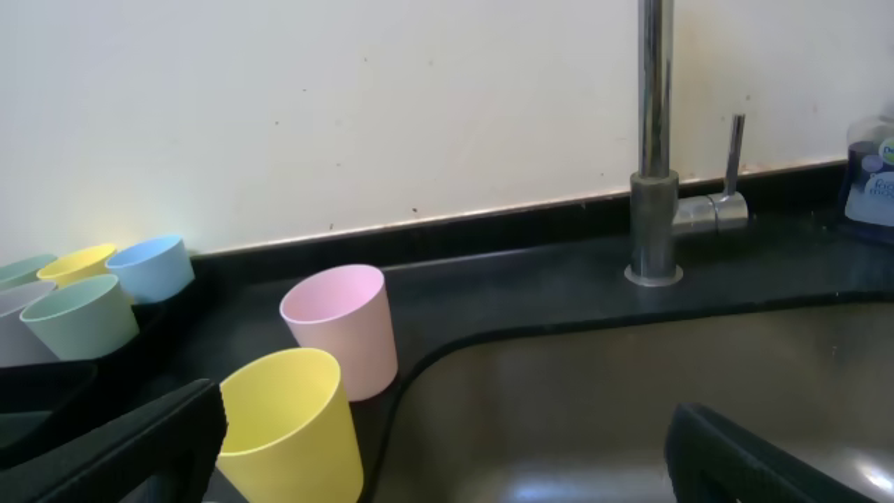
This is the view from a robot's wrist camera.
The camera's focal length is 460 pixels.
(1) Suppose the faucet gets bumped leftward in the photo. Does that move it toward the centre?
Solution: Yes
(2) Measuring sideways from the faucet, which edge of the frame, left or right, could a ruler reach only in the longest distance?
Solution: Left
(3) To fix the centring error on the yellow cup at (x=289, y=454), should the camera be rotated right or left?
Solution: Left
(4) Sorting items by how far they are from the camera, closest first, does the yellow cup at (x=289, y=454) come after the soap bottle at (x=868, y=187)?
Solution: No
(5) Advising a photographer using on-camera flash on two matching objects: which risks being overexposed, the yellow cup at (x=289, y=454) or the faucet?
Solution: The yellow cup
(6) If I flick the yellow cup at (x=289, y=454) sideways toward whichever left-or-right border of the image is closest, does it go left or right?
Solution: Left
